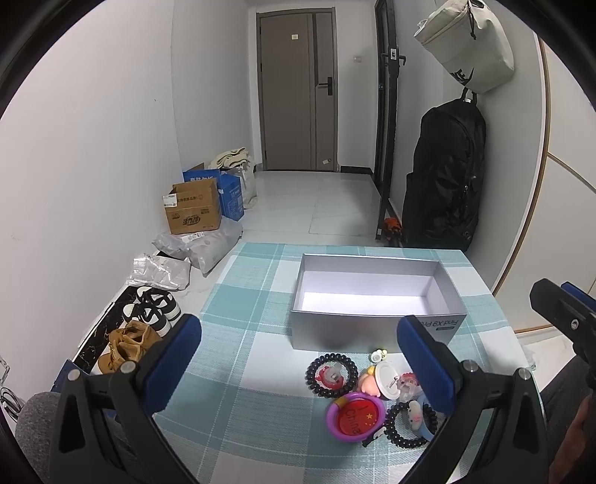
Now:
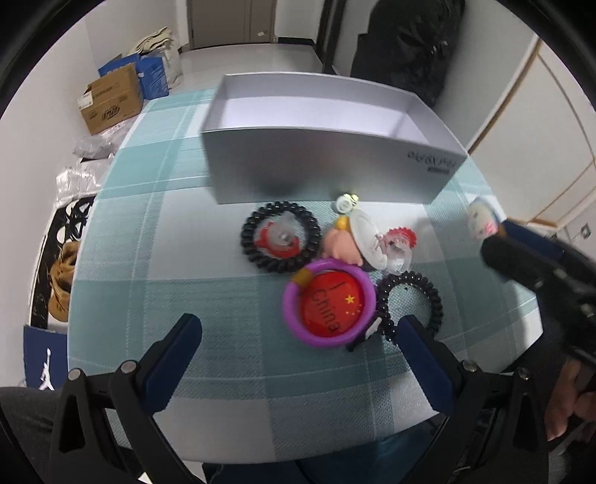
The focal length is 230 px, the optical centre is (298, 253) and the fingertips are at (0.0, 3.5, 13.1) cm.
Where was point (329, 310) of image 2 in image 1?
[355, 421]
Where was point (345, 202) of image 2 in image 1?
[376, 356]
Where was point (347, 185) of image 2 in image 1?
[381, 343]
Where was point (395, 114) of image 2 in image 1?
[425, 279]
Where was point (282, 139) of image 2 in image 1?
[339, 320]
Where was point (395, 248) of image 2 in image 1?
[405, 386]
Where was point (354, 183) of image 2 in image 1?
[385, 342]
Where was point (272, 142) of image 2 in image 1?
[333, 321]
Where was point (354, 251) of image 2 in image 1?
[375, 388]
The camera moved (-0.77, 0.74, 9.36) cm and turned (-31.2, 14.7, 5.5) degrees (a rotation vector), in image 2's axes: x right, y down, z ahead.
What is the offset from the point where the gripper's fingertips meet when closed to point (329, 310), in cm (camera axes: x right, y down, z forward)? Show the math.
In image 1: (355, 421)
Lens distortion: too large to triangulate
Depth ≈ 12.7 cm
Right of the camera = (x − centre x) × depth / focal length = (329 − 298) × 12.7 / 230 = 1.7 cm
Down from the camera = (y − centre y) × depth / focal length = (310 − 253) × 12.7 / 230 = 3.1 cm
Offset = (right, down, depth) − fingertips = (1.7, 3.1, 12.7) − (0.0, 3.5, 13.1) = (1.7, -0.4, -0.4) cm
Is that point where the fingertips would close? yes
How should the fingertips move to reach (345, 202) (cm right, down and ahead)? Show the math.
In image 1: (376, 356)
Lens distortion: too large to triangulate
Depth ≈ 15.6 cm
Right of the camera ≈ 3.3 cm
Down from the camera ≈ -3.6 cm
Offset = (right, down, depth) − fingertips = (3.3, -3.6, 15.6) − (0.0, 3.5, 13.1) = (3.3, -7.1, 2.5) cm
Is that point where the fingertips would close? no
